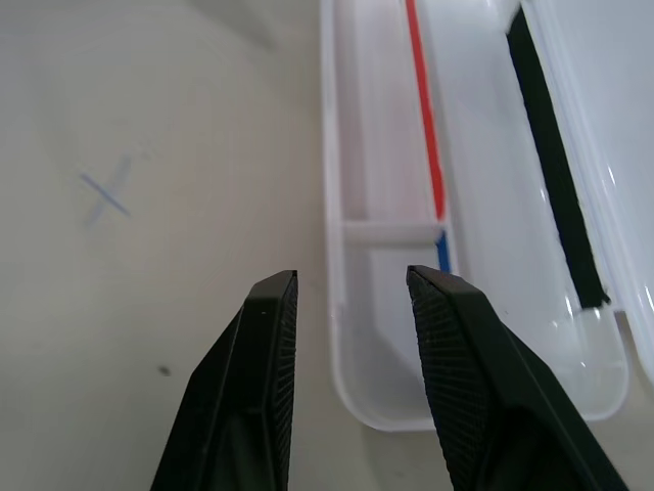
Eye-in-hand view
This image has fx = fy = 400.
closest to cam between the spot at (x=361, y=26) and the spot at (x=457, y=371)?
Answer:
The spot at (x=457, y=371)
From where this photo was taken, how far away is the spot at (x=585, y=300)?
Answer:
13.9 centimetres
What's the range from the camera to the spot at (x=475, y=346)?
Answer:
6.4 centimetres
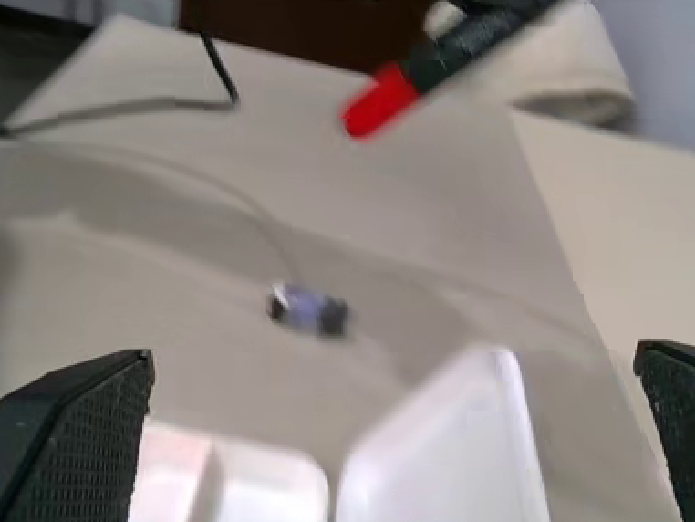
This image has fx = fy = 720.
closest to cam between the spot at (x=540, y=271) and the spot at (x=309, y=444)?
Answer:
The spot at (x=309, y=444)
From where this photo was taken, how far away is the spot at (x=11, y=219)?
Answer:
38.2 centimetres
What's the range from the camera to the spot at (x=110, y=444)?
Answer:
8.3 centimetres
